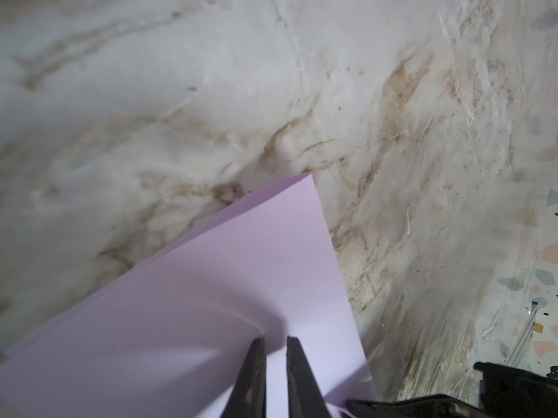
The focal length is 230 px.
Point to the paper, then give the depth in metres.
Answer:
[182,318], 0.074 metres

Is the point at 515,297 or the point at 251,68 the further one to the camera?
the point at 515,297

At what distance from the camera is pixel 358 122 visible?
11.6 centimetres

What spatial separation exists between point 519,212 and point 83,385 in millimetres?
463

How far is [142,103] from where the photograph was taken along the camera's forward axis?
6.5cm

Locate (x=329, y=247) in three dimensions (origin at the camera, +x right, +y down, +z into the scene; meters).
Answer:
(0.023, 0.017, 0.109)

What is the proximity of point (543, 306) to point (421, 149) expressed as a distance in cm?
65.6

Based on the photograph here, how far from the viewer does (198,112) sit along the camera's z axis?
0.073 m

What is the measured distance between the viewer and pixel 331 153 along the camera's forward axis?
10.7 cm

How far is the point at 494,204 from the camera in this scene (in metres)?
0.251

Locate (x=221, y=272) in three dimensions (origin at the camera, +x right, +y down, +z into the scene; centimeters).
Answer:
(-2.0, 2.0, 7.9)

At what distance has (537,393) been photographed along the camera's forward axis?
0.359 ft

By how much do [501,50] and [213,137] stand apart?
27.2cm

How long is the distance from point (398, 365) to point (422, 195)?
11.7 centimetres

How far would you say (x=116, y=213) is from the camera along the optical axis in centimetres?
6.4

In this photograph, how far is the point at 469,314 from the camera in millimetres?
250

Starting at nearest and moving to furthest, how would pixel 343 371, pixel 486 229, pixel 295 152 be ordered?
pixel 295 152 < pixel 343 371 < pixel 486 229

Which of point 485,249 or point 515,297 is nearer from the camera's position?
point 485,249
